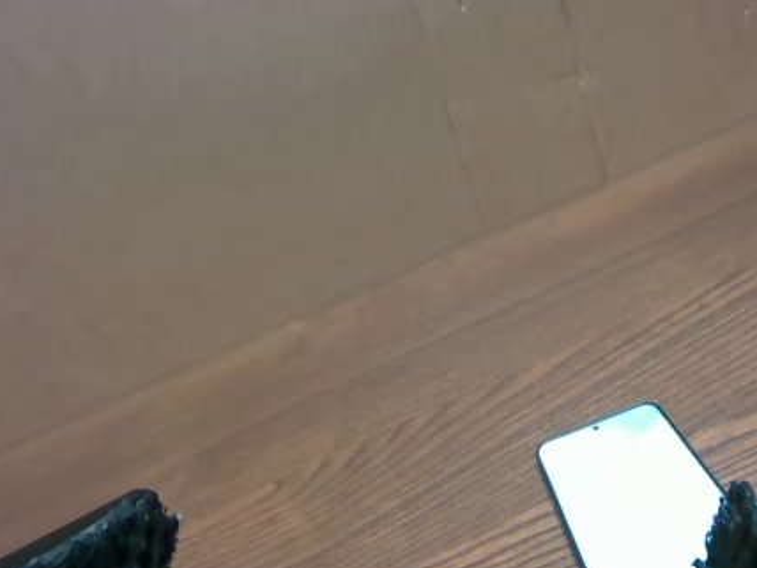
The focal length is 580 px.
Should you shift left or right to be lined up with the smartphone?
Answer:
Right.
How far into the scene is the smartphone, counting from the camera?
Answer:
About 29.5 centimeters.
